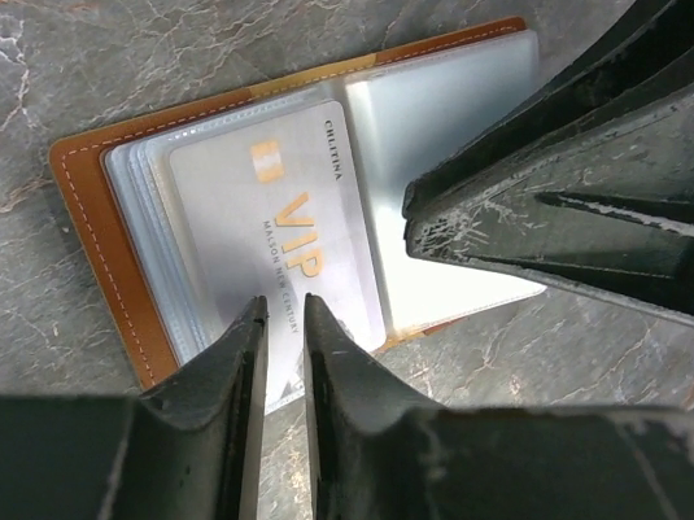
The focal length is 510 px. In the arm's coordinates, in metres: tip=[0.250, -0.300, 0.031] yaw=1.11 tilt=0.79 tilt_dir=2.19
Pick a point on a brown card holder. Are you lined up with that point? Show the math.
Brown card holder: pixel (77, 165)
Going straight down, the gripper lands at: (272, 305)
Error right in the image ≈ -0.053 m
Error up in the image ≈ 0.043 m
Image right, in the arm's axes = (cos(yaw), sin(yaw)) = (cos(1.11), sin(1.11)) = (0.445, 0.896)
Image up, in the arm's axes = (-sin(yaw), cos(yaw)) = (-0.896, 0.445)
Move = error right × image right + error up × image up = -0.053 × (0.445, 0.896) + 0.043 × (-0.896, 0.445) = (-0.062, -0.028) m
New position = tip + move = (0.250, -0.300) + (-0.062, -0.028) = (0.188, -0.328) m
Distance to move = √((-0.062)² + (-0.028)²) = 0.068 m
Lined up (within 0.02 m)? 0.068 ≥ 0.02, so no
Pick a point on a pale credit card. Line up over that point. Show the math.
Pale credit card: pixel (275, 227)
Going straight down, the gripper lands at: (272, 305)
Error right in the image ≈ 0.001 m
Error up in the image ≈ 0.024 m
Image right, in the arm's axes = (cos(yaw), sin(yaw)) = (cos(1.11), sin(1.11)) = (0.445, 0.896)
Image up, in the arm's axes = (-sin(yaw), cos(yaw)) = (-0.896, 0.445)
Move = error right × image right + error up × image up = 0.001 × (0.445, 0.896) + 0.024 × (-0.896, 0.445) = (-0.021, 0.012) m
New position = tip + move = (0.250, -0.300) + (-0.021, 0.012) = (0.229, -0.288) m
Distance to move = √((-0.021)² + 0.012²) = 0.024 m
Lined up before the move (within 0.02 m)? 0.024 ≥ 0.02, so no
